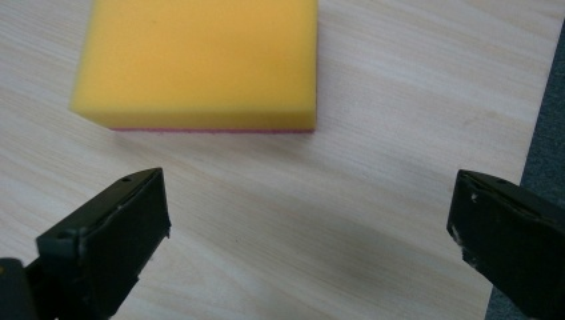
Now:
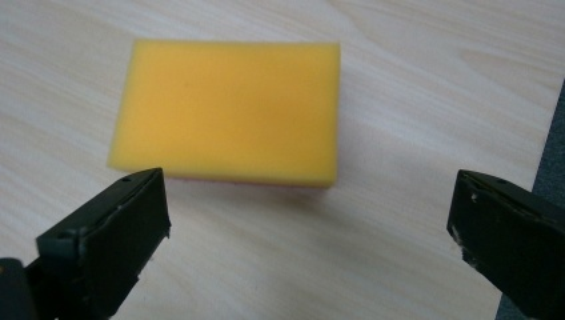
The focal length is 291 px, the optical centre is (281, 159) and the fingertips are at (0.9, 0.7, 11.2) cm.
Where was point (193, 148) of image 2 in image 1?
[162, 86]
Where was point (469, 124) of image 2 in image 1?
[464, 60]
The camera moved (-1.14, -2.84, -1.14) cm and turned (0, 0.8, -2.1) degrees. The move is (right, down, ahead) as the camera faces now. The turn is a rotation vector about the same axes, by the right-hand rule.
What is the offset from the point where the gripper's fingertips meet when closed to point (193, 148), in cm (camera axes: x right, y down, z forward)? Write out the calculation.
Match in image 1: (162, 86)
Lens distortion: small
Corrected for the turn = (162, 86) rotated by (0, -0.8, 2.1) degrees = (160, 81)
Shift in y = 81 - 148 = -67 px
Pixels from centre = 81 - 159 = -78 px
Depth = (focal length × move down - pixels from centre × move ahead) / shift = (291 × (-2.84) - (-78) × (-1.14)) / (-67) = (-826.44 - 88.92) / (-67) = -915.36 / (-67) = 13.7 cm
Right of the camera = (x - centre x) × depth / focal length = (193 - 281) × 13.7 / 291 = -4.1 cm
Down from the camera = (y - centre y) × depth / focal length = (148 - 159) × 13.7 / 291 = -0.5 cm
Offset = (right, down, depth) - fingertips = (-4.1, -0.5, 13.7) - (0.9, 0.7, 11.2) = (-5.0, -1.2, 2.5) cm
Between the fingers? no
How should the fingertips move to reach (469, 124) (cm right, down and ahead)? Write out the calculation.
Match in image 1: (464, 60)
Lens distortion: small
Corrected for the turn = (464, 60) rotated by (0, -0.8, 2.1) degrees = (462, 67)
Shift in y = 67 - 124 = -57 px
Pixels from centre = 67 - 159 = -92 px
Depth = (focal length × move down - pixels from centre × move ahead) / shift = (291 × (-2.84) - (-92) × (-1.14)) / (-57) = (-826.44 - 104.88) / (-57) = -931.32 / (-57) = 16.3 cm
Right of the camera = (x - centre x) × depth / focal length = (469 - 281) × 16.3 / 291 = 10.5 cm
Down from the camera = (y - centre y) × depth / focal length = (124 - 159) × 16.3 / 291 = -2.0 cm
Offset = (right, down, depth) - fingertips = (10.5, -2.0, 16.3) - (0.9, 0.7, 11.2) = (9.6, -2.7, 5.1) cm
Between the fingers? no
